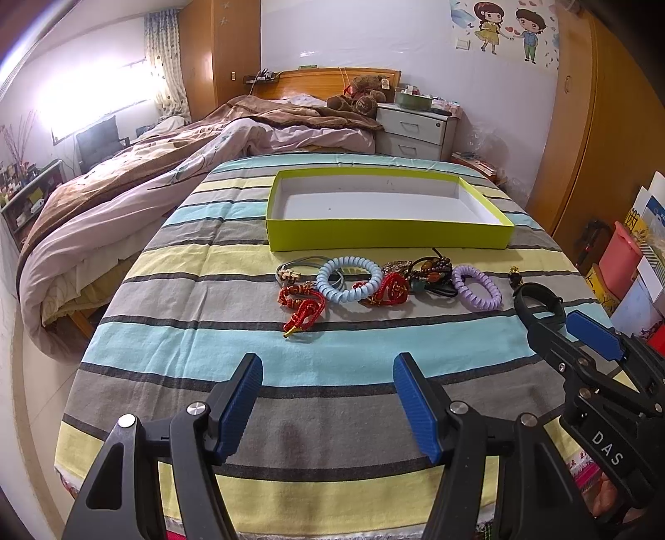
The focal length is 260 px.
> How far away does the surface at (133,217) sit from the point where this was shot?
0.476 meters from the camera.
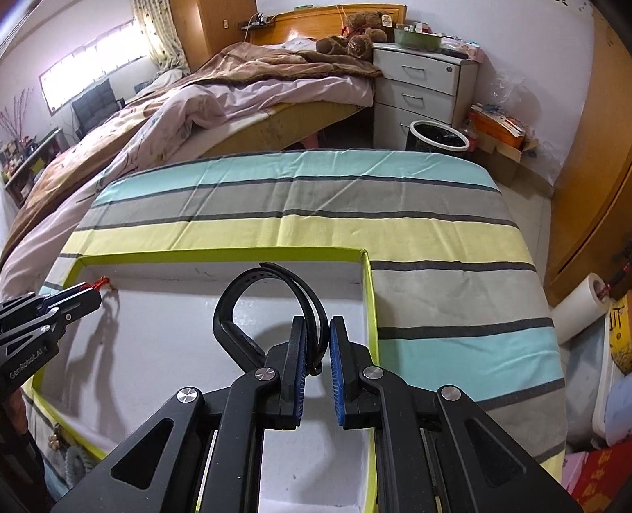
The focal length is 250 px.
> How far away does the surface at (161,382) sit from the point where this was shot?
0.131 meters from the camera.
